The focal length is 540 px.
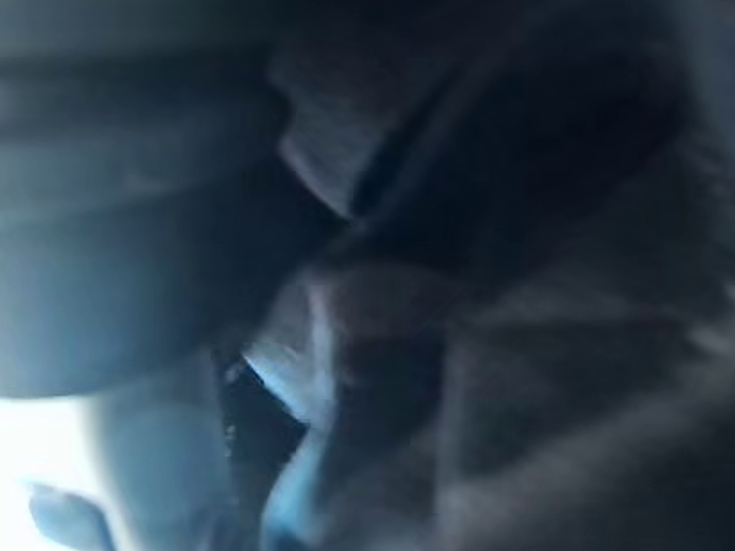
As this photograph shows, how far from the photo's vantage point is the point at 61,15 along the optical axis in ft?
0.347

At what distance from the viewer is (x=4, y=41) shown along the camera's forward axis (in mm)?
106

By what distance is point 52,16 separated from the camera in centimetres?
10.6

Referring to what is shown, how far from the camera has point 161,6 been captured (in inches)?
4.35
